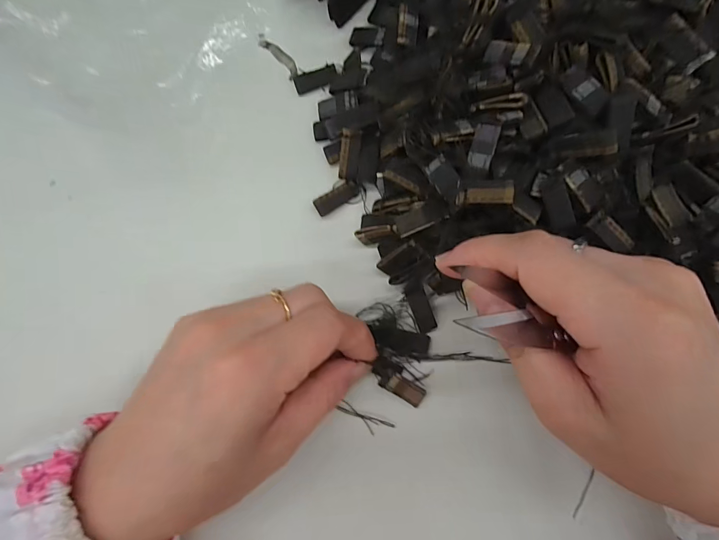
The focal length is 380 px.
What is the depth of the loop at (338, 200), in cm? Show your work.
Edge pixels: (316, 209), (357, 184)
True span ≈ 2.5 cm
Span in the image = √((357 − 316)² + (209 − 184)²) = 48 px
Distance = focal length × true span / span in the image = 380 × 2.5 / 48 = 19.8 cm
